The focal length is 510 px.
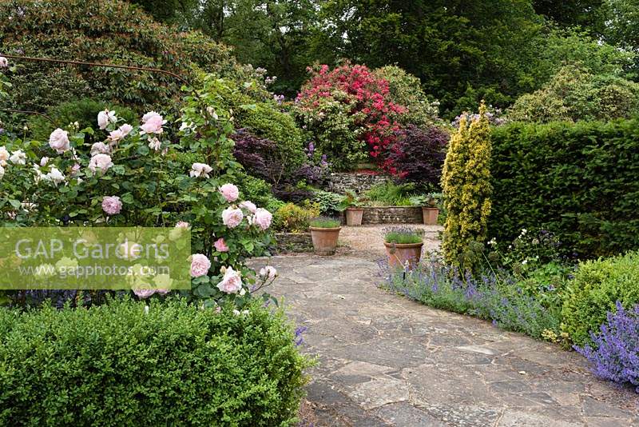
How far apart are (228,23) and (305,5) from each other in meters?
3.71

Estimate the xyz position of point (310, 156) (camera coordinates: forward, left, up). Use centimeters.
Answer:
(1330, 24, 150)

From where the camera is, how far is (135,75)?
377 inches

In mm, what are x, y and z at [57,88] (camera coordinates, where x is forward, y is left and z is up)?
(9078, 4680, 2236)

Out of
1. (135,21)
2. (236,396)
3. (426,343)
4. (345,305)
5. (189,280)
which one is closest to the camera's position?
(236,396)

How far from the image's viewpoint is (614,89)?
14734mm

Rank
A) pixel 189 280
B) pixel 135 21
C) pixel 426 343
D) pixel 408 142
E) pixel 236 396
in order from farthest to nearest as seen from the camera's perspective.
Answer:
pixel 408 142, pixel 135 21, pixel 426 343, pixel 189 280, pixel 236 396

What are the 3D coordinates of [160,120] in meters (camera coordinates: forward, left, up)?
(2.78, 0.87, 0.51)

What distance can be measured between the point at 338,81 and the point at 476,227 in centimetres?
1043

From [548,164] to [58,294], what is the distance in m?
4.87

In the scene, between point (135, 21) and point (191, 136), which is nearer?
point (191, 136)

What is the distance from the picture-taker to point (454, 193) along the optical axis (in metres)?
5.95

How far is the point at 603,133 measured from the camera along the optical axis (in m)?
5.06

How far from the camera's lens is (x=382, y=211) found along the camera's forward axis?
1238 cm

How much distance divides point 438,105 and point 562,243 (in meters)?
14.1

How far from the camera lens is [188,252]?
2.73 meters

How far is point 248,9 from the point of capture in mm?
20531

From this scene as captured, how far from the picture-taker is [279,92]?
22.3 m

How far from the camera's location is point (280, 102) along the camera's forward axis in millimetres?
14164

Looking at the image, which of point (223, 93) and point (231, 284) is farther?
point (223, 93)

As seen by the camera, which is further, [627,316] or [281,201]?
[281,201]

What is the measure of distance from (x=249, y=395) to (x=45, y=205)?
63.2 inches

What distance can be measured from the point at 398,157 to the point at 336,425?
35.4 ft
